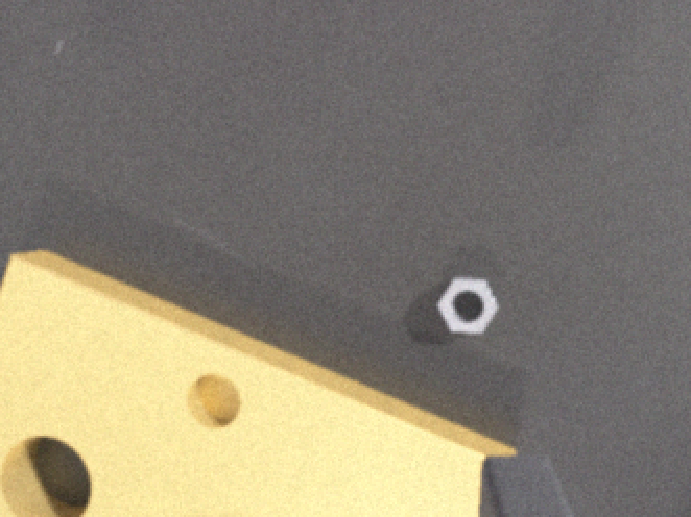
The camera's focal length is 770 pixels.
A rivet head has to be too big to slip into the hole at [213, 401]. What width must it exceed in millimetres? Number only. 11
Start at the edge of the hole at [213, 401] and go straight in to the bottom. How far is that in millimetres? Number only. 6
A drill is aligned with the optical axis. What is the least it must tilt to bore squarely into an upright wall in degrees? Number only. 78
